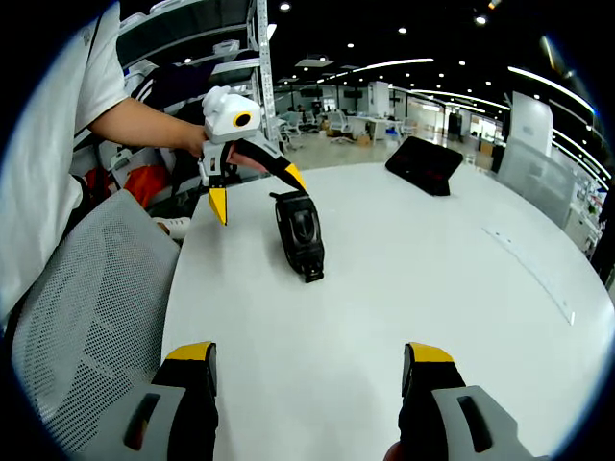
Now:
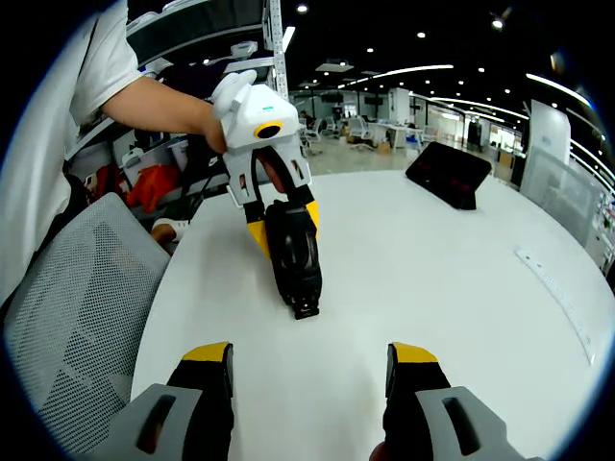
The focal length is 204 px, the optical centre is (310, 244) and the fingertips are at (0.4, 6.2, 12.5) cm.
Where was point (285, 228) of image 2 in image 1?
[294, 211]
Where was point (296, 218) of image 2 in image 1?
[302, 203]
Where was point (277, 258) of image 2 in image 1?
[288, 237]
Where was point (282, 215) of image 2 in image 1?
[290, 202]
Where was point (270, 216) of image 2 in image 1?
[281, 203]
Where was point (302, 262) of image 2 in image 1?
[309, 237]
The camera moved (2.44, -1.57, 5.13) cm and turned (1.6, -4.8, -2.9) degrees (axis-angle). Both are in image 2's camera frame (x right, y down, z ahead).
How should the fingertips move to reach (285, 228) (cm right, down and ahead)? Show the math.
Same point in image 1: (294, 211)
Lens distortion: small
With the camera's turn undone = (294, 211) rotated by (-1.6, 4.8, 2.9) degrees = (313, 217)
Shift in x = 313 − 285 = 28 px
Pixels from centre = 313 − 310 = 3 px
Depth = (focal length × move right − pixels from centre × move ahead) ÷ shift = (204 × 2.44 − 3 × 5.13) ÷ 28 = (497.76 − 15.39) ÷ 28 = 482.37 ÷ 28 = 17.2 cm
Right of the camera = (x − centre x) × depth ÷ focal length = (285 − 310) × 17.2 ÷ 204 = -2.1 cm
Down from the camera = (y − centre y) × depth ÷ focal length = (228 − 244) × 17.2 ÷ 204 = -1.3 cm
Offset = (right, down, depth) − fingertips = (-2.1, -1.3, 17.2) − (0.4, 6.2, 12.5) = (-2.5, -7.5, 4.7) cm
Would the fingertips close on that exact spot? no
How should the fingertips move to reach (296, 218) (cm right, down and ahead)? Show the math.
Same point in image 1: (302, 203)
Lens distortion: small
With the camera's turn undone = (302, 203) rotated by (-1.6, 4.8, 2.9) degrees = (321, 209)
Shift in x = 321 − 296 = 25 px
Pixels from centre = 321 − 310 = 11 px
Depth = (focal length × move right − pixels from centre × move ahead) ÷ shift = (204 × 2.44 − 11 × 5.13) ÷ 25 = (497.76 − 56.43) ÷ 25 = 441.33 ÷ 25 = 17.7 cm
Right of the camera = (x − centre x) × depth ÷ focal length = (296 − 310) × 17.7 ÷ 204 = -1.2 cm
Down from the camera = (y − centre y) × depth ÷ focal length = (218 − 244) × 17.7 ÷ 204 = -2.3 cm
Offset = (right, down, depth) − fingertips = (-1.2, -2.3, 17.7) − (0.4, 6.2, 12.5) = (-1.6, -8.5, 5.2) cm
Would the fingertips close on that exact spot? no
